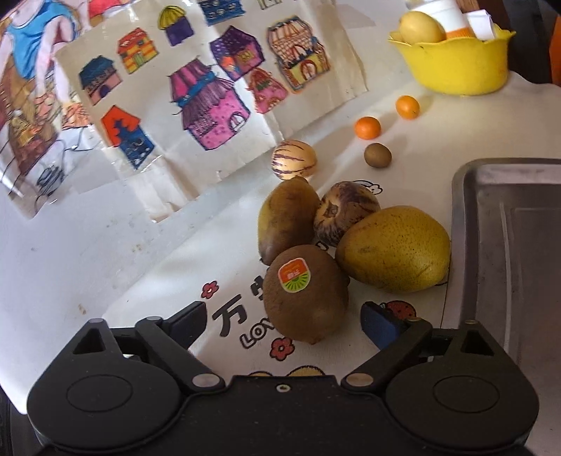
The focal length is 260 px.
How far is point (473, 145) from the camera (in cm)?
21.3
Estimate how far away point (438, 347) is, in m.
0.07
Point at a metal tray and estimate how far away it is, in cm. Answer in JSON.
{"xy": [505, 271], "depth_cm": 12.7}
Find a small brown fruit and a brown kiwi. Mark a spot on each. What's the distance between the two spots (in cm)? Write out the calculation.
Small brown fruit: at (377, 154), depth ≈ 24.7 cm
Brown kiwi: at (306, 296), depth ≈ 14.2 cm
Gap in the image plane ≈ 14.6 cm
Depth gap = 24.7 − 14.2 = 10.5 cm
Distance = √(gap in the image plane² + depth gap²) = √(14.6² + 10.5²) = 18.0 cm
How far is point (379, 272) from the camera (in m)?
0.14
